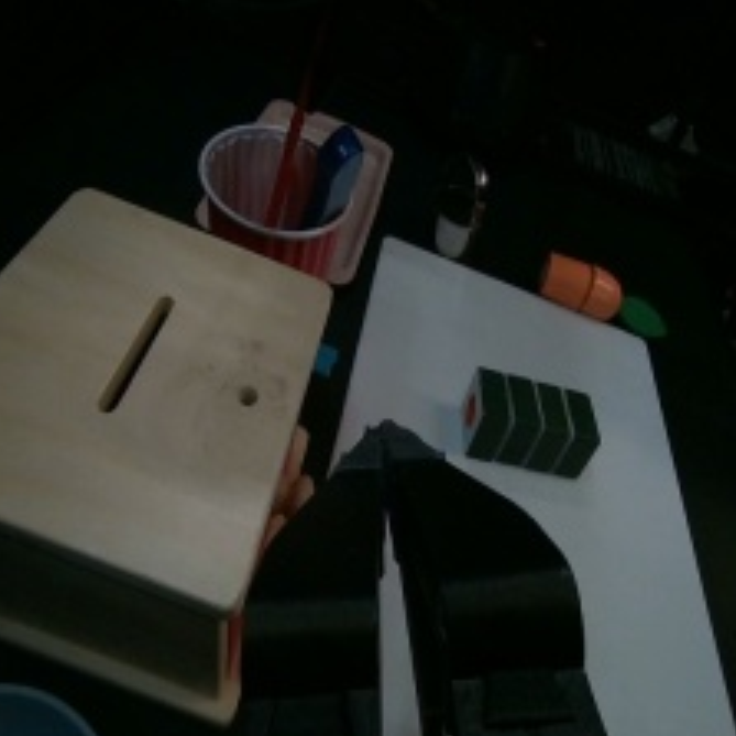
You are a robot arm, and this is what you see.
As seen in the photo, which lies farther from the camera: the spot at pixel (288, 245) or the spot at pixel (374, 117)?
the spot at pixel (374, 117)

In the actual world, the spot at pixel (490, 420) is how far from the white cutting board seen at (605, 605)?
12.4 cm

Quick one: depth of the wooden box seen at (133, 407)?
22.3 cm

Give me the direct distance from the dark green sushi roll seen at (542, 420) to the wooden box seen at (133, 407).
27.8 cm

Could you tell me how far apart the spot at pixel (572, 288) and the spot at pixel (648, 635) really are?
27.9 cm

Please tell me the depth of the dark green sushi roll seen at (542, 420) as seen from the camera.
37.5 cm

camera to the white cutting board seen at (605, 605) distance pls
35.3 cm

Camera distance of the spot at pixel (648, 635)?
34.7 cm

